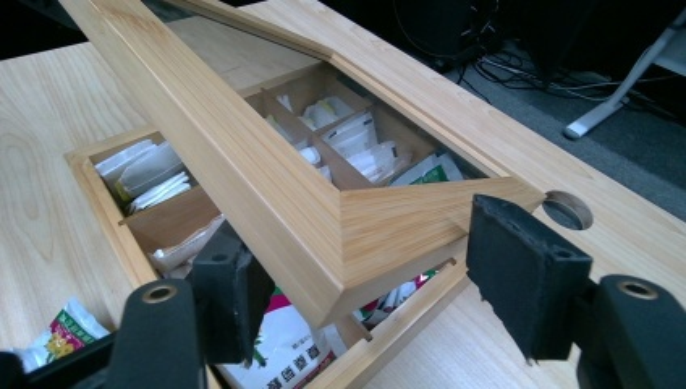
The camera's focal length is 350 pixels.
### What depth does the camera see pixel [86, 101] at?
Somewhere near 38.4 centimetres.

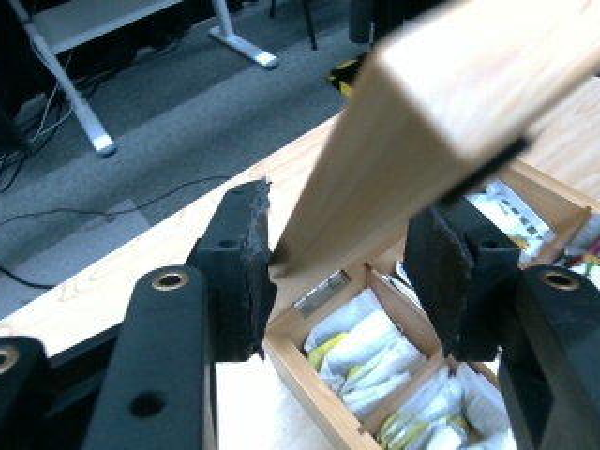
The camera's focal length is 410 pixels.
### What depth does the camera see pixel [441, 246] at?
Somewhere near 8.7 centimetres.

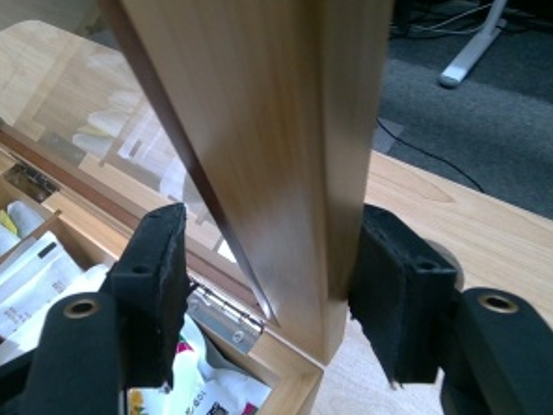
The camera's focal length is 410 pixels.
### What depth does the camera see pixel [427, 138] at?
Somewhere near 133.6 centimetres.

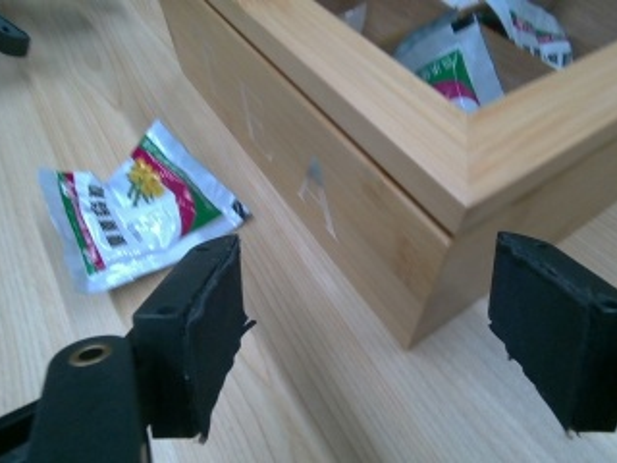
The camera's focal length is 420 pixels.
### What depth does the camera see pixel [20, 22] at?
Somewhere near 32.6 centimetres.

